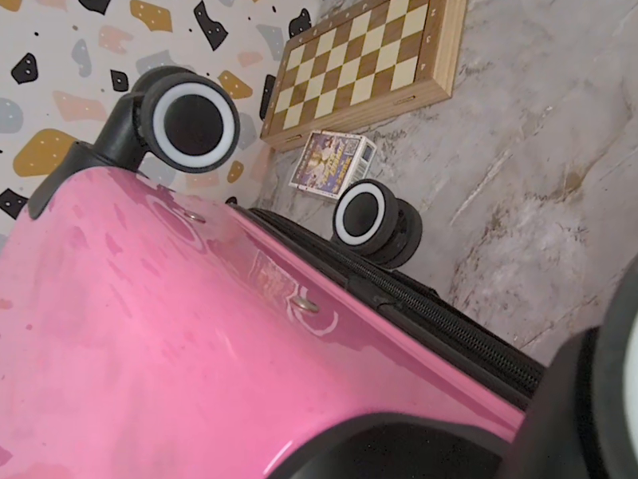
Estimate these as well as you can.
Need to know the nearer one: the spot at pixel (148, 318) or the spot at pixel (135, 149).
the spot at pixel (148, 318)
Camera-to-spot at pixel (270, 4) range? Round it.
approximately 70 centimetres
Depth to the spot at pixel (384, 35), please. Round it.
approximately 50 centimetres
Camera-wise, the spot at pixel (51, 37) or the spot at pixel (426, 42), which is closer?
the spot at pixel (426, 42)
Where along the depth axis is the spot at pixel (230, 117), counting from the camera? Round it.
approximately 26 centimetres
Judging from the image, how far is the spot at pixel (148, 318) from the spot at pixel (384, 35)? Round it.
approximately 40 centimetres
